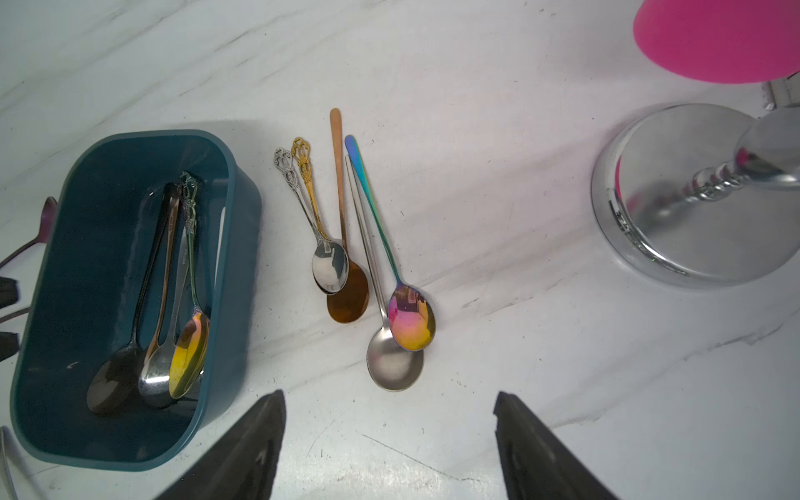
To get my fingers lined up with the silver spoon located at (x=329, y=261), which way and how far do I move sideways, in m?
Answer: About 0.056 m to the left.
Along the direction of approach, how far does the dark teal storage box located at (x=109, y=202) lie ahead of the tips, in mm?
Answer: Estimated 201 mm.
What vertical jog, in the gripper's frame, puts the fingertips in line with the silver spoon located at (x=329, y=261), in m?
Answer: For the arm to point straight at the silver spoon located at (x=329, y=261), its up/down shift in the gripper's own frame is 0.034 m down.
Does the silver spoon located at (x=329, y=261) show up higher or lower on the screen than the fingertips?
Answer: In the 2D image, the silver spoon located at (x=329, y=261) appears higher than the fingertips.
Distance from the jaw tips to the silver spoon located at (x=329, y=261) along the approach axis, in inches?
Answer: 6.3 in from the fingertips.
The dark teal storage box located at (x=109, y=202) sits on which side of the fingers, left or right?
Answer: It's left for the dark teal storage box located at (x=109, y=202).
